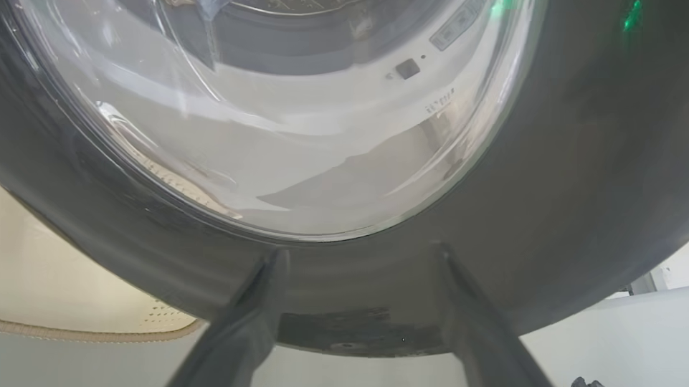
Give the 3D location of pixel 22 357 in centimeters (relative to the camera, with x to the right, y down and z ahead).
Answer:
(-36.2, 18.4, 39.5)

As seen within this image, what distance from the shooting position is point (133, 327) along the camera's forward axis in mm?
483

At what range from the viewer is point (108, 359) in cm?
45.6

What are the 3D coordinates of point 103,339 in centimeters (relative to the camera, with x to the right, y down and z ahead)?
(-30.8, 18.7, 45.4)

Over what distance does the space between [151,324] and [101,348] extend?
0.062m

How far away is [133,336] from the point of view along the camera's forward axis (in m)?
0.476

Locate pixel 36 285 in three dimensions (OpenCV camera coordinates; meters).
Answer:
(-0.373, 0.112, 0.431)

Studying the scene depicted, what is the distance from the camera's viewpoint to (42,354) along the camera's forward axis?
41.0 cm

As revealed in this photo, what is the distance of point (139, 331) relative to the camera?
488 millimetres

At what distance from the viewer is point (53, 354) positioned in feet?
1.369

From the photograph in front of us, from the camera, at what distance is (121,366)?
46.3 cm

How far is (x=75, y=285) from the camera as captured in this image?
0.459m

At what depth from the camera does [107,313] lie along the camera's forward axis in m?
0.471
